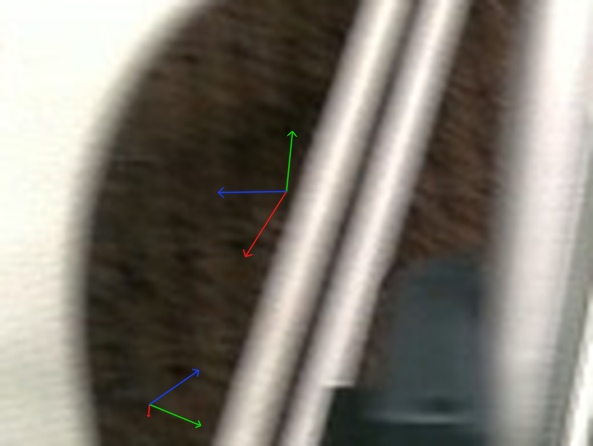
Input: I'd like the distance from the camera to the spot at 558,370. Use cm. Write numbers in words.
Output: Ten centimetres
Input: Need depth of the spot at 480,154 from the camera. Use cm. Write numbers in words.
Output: Twenty-four centimetres
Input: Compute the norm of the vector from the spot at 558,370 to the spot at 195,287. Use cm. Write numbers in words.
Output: Thirteen centimetres
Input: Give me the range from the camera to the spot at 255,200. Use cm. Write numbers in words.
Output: Twenty-three centimetres
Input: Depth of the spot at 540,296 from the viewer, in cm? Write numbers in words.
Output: Ten centimetres
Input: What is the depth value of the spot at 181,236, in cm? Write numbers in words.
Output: Twenty-two centimetres
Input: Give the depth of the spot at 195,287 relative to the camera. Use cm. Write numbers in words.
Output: Twenty-two centimetres
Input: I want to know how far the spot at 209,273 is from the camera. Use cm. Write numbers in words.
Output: Twenty-two centimetres
